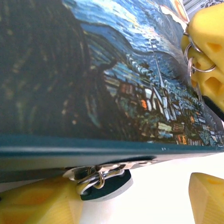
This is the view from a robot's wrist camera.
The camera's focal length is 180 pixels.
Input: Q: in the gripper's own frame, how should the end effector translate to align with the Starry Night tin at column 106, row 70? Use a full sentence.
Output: The gripper is lined up with the Starry Night tin at column 106, row 70 once it moves 0.9 cm left and 6.0 cm up.
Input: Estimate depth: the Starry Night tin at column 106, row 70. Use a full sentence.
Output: From the lens, the Starry Night tin at column 106, row 70 is about 5.0 cm away.
